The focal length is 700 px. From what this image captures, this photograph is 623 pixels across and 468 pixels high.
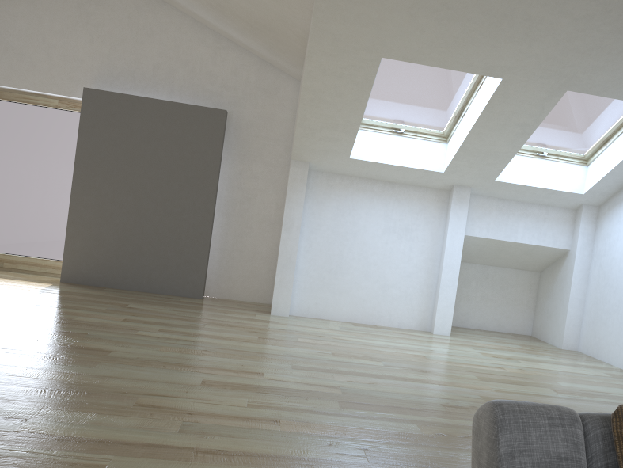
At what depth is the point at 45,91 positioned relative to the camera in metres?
8.64

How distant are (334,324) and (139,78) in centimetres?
378

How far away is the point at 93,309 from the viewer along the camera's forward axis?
6.63 metres

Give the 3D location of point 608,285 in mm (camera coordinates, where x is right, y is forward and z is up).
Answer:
(3276, 7483, -564)

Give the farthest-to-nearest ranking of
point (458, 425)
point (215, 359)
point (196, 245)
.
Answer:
point (196, 245) → point (215, 359) → point (458, 425)

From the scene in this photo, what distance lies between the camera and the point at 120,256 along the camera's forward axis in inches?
331

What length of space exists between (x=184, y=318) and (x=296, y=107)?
329 centimetres

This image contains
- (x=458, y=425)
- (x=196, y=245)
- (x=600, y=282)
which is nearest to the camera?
(x=458, y=425)

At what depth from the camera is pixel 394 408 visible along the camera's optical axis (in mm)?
4154

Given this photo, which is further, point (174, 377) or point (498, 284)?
point (498, 284)

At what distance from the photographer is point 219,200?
28.7 ft

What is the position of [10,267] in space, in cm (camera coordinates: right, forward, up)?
(-360, 883, -41)

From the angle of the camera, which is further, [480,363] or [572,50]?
[480,363]

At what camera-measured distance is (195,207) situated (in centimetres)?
843

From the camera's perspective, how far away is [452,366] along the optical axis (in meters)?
5.88

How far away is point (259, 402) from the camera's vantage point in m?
3.93

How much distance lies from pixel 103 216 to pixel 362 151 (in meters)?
3.12

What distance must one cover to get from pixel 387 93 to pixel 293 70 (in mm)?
1728

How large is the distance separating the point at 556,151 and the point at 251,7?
11.8 feet

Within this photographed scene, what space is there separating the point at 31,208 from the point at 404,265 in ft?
14.9

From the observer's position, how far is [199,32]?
8724 millimetres

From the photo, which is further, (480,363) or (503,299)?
(503,299)

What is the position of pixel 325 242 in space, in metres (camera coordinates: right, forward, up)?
(0.16, 7.98, -0.10)
